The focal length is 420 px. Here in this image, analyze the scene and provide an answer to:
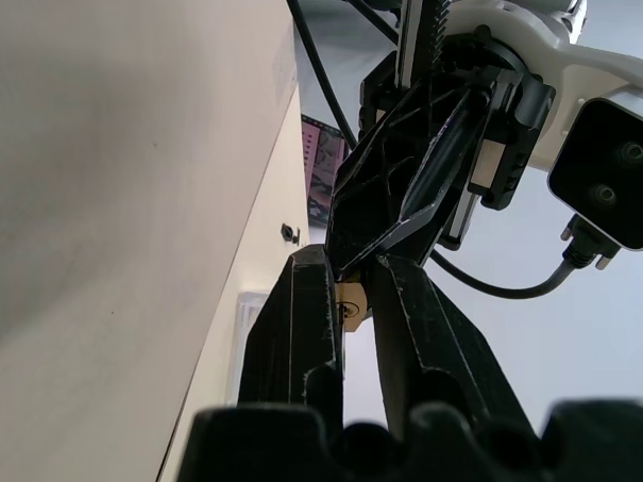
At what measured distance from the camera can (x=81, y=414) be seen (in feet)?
0.682

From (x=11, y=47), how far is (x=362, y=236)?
15.5 cm

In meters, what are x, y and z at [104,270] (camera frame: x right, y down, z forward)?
(-0.114, 0.016, 0.217)

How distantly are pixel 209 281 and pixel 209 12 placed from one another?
21.7 cm

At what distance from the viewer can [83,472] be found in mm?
213

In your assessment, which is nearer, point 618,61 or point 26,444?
point 618,61

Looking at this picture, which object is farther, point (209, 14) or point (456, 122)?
point (209, 14)

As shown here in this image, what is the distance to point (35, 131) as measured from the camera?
0.548 feet

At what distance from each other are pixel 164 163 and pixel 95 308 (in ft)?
0.335

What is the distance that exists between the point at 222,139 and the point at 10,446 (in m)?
0.265

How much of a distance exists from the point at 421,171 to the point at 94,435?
21.9 centimetres

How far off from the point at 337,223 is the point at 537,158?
9.8 cm

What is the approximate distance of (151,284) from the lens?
0.265 meters

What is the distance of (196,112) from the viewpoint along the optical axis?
12.01 inches

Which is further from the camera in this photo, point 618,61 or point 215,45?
point 215,45

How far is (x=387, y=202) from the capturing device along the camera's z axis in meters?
0.114

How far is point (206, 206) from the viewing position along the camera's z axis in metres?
0.342

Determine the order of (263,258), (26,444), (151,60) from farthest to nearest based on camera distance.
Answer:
(263,258)
(151,60)
(26,444)

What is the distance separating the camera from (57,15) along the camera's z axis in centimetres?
17.4

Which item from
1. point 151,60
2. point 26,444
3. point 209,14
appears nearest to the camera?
point 26,444

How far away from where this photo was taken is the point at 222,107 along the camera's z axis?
1.172 ft

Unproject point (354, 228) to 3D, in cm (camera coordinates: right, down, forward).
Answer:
(0.8, -0.3, 10.2)

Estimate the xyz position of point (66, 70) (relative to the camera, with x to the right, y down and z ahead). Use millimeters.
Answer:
(-112, -75, 181)
